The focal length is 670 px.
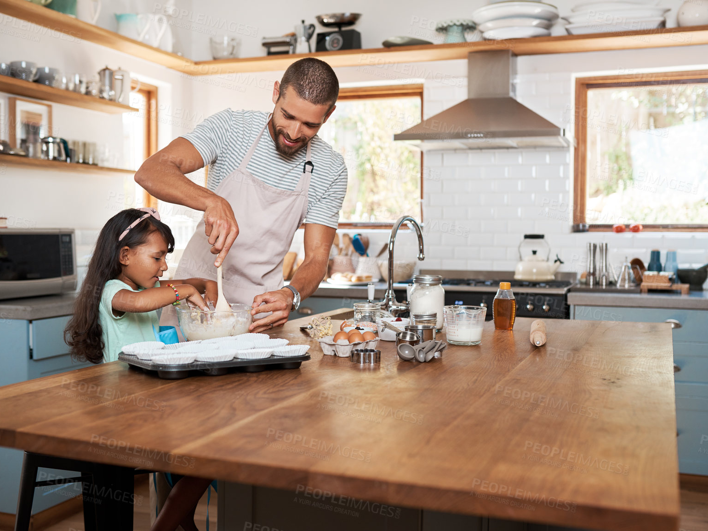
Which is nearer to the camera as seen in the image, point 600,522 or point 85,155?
point 600,522

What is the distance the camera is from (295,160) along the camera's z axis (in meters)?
2.46

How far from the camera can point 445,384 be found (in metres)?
1.33

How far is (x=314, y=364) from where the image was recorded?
1537 mm

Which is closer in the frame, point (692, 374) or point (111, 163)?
point (692, 374)

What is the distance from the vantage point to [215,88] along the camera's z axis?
4.88 meters

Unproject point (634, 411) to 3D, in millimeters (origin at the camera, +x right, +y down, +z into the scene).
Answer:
(471, 245, 1116)

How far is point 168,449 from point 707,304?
3.18m

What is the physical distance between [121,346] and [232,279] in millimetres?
684

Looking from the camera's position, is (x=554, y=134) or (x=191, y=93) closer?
(x=554, y=134)

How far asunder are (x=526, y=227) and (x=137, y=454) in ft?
12.1

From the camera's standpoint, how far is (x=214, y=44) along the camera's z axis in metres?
4.74

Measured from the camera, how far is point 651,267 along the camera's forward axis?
12.8 ft

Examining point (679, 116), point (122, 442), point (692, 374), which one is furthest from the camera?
point (679, 116)

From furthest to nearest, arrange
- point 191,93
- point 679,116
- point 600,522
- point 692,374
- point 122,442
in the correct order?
point 191,93, point 679,116, point 692,374, point 122,442, point 600,522

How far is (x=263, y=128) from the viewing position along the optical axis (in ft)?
7.93

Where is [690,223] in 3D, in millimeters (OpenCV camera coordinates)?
(2072, -257, 4081)

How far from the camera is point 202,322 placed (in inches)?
63.0

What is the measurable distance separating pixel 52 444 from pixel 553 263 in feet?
11.8

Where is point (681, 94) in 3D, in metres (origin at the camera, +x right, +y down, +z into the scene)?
(2.00, -1.05, 4.06)

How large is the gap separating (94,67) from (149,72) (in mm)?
555

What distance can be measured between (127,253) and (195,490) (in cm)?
73

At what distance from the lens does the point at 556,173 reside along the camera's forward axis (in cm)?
421
